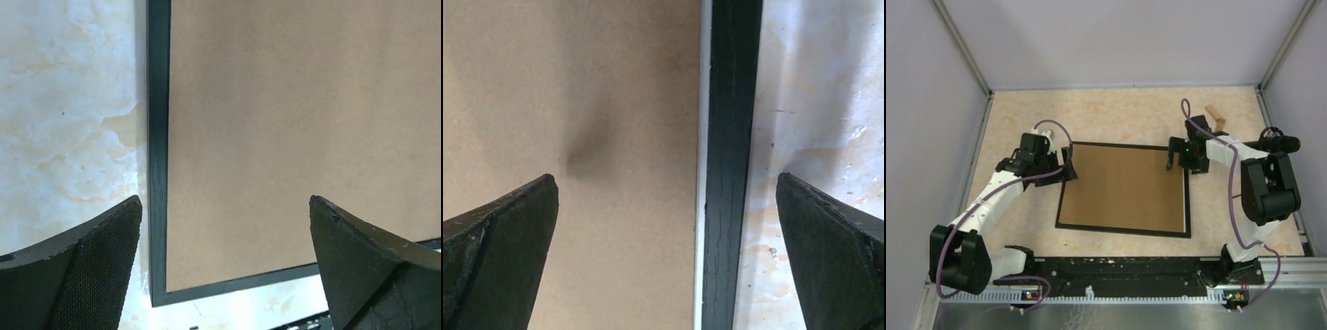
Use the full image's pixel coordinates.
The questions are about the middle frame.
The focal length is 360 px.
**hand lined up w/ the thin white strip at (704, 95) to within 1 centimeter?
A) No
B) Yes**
A

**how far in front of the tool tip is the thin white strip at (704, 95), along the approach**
17 millimeters

